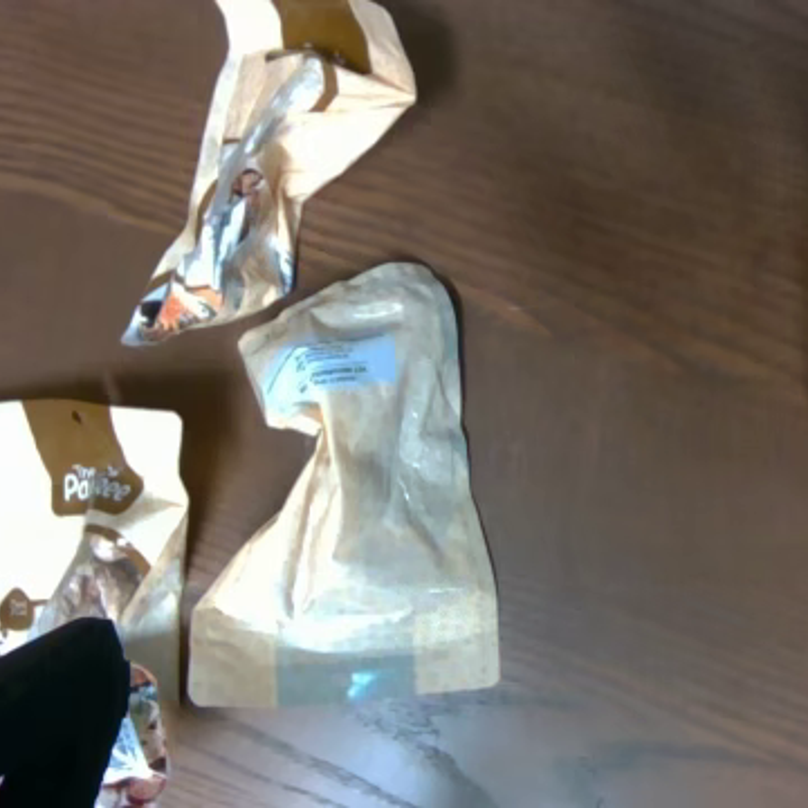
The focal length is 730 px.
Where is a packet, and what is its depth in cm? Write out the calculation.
Location: (344, 616)
Opposite edges: (319, 295), (346, 700)
Size in pixels = √((346 − 319)² + (700 − 295)²) = 406 px
Real size ≈ 20.6 cm
Depth = focal length × real size ÷ size in pixels = 730 × 20.6 ÷ 406 = 37.0 cm
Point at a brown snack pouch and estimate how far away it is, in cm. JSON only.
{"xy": [86, 497], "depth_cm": 38.9}
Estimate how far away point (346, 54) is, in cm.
35.6
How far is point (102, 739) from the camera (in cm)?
9.3
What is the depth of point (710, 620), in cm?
37.8
